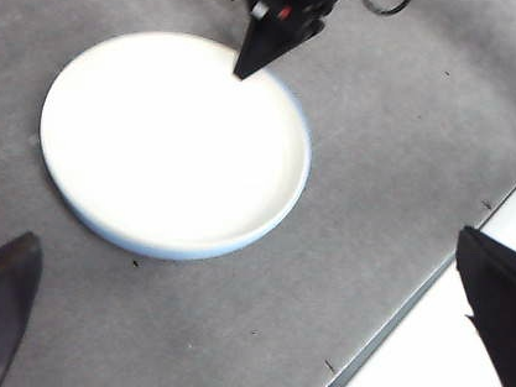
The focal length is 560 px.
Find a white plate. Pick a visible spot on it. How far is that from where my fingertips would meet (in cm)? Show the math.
Where the fingertips would meet: pixel (256, 245), depth ≈ 12.3 cm
White plate: pixel (167, 142), depth ≈ 46.3 cm
Ahead = object depth - fingertip depth = 46.3 - 12.3 = 34.0 cm
Right of the fingertips ≈ -7.0 cm
Down from the fingertips ≈ -0.3 cm
Total distance = sqrt(ahead^2 + right^2 + down^2) = sqrt(34.0^2 + (-7.0)^2 + (-0.3)^2) = 34.7 cm
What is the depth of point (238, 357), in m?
0.394
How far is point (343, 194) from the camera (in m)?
0.493
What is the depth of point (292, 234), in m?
0.458
